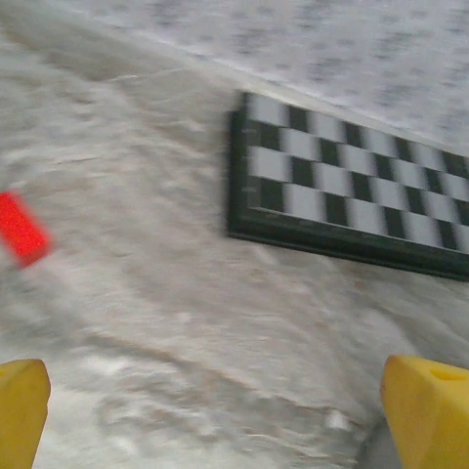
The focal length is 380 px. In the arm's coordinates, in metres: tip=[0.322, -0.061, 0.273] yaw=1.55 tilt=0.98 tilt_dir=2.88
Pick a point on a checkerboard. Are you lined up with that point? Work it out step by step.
Checkerboard: pixel (325, 185)
Going straight down, the gripper lands at: (109, 421)
Error right in the image ≈ 0.206 m
Error up in the image ≈ 0.242 m
Image right, in the arm's axes = (cos(yaw), sin(yaw)) = (cos(1.55), sin(1.55)) = (0.021, 1.000)
Image up, in the arm's axes = (-sin(yaw), cos(yaw)) = (-1.000, 0.021)
Move = error right * image right + error up * image up = 0.206 * (0.021, 1.000) + 0.242 * (-1.000, 0.021) = (-0.238, 0.211) m
New position = tip + move = (0.322, -0.061) + (-0.238, 0.211) = (0.084, 0.150) m
Length of the move = sqrt((-0.238)^2 + 0.211^2) = 0.318 m
Lined up (within 0.02 m)? 0.318 >= 0.02, so no
